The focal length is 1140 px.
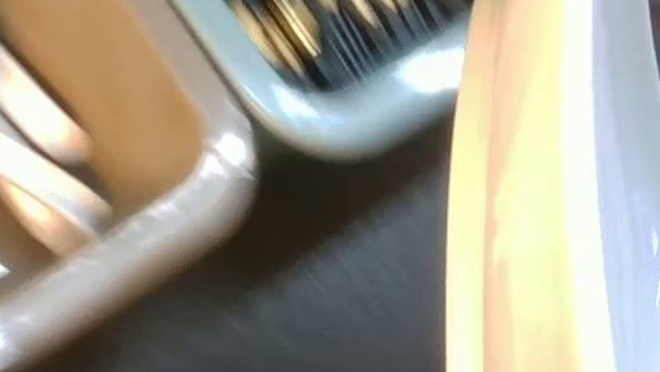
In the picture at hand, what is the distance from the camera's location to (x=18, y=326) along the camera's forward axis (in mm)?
323

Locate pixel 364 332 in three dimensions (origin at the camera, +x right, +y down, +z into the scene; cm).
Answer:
(1.4, 5.7, 45.0)

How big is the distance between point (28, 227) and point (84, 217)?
0.02m

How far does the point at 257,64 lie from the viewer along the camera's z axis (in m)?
0.36

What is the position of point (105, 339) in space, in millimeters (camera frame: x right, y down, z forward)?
(-80, 55, 405)

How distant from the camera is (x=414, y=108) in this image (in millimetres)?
417

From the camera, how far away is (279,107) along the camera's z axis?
36.2cm

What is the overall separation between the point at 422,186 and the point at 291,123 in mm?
130

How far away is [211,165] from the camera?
354 millimetres

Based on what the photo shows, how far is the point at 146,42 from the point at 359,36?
0.473 ft

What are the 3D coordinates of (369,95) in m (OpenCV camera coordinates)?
(0.013, -0.031, 0.406)

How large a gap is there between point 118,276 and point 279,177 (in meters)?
0.13

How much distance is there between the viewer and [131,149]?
0.38 m

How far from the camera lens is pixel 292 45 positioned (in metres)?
0.48

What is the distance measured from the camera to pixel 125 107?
0.38 m

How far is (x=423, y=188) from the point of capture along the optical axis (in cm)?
48.3
